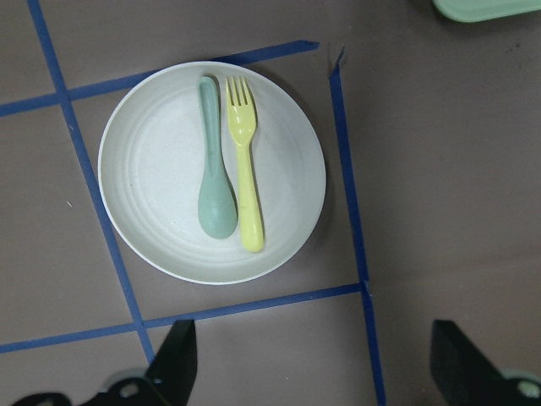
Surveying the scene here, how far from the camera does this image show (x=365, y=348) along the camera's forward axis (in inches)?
16.93

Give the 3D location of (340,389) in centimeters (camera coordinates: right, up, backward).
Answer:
(7.1, -21.1, -44.6)

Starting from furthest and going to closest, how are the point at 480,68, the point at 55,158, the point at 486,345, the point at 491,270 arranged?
the point at 486,345 > the point at 491,270 > the point at 55,158 > the point at 480,68

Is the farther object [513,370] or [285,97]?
[513,370]

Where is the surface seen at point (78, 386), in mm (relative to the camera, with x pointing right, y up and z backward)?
(-225, -208, -444)

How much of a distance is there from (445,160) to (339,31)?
0.153 m

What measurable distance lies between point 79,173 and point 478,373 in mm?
368

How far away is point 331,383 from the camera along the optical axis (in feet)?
1.456

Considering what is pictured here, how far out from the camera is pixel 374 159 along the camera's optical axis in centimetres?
37.0

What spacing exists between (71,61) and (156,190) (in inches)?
5.26

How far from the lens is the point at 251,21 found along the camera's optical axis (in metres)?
0.336

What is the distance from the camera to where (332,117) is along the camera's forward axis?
1.177 ft

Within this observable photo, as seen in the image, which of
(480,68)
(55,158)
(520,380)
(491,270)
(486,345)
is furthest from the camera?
(486,345)

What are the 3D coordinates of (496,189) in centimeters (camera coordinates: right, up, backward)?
(21.0, 1.2, -37.9)

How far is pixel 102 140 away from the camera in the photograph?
13.27 inches

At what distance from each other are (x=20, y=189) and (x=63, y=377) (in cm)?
21.8

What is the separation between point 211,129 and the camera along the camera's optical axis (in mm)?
358

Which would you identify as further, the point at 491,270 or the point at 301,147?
the point at 491,270

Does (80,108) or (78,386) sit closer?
(80,108)

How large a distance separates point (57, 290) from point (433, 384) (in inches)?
16.57

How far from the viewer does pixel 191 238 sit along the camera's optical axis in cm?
39.4

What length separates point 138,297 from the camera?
1.353 ft

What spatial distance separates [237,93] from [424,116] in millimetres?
169
